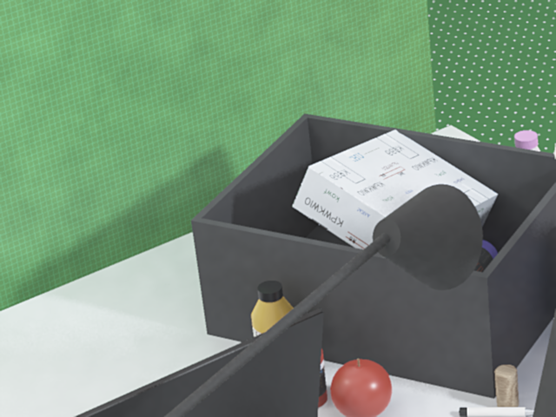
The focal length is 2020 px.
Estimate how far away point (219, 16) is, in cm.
278.0
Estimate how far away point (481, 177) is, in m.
2.623
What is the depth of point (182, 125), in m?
2.815
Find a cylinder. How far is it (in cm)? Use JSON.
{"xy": [506, 387], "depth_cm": 236.4}
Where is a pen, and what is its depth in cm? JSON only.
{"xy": [495, 412], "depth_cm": 236.9}
